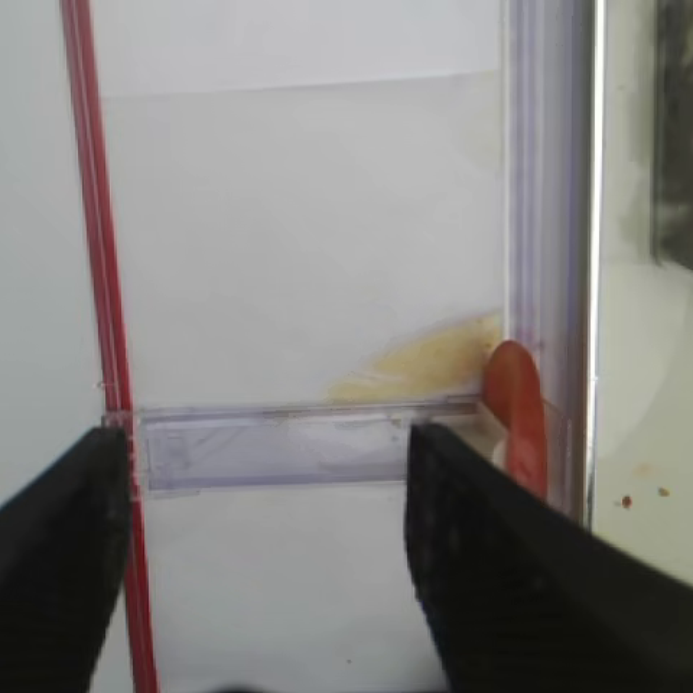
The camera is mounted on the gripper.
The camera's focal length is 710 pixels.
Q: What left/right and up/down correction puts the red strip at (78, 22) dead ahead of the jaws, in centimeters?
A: 6.8cm left, 7.4cm up
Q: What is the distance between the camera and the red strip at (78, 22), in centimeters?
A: 26.6cm
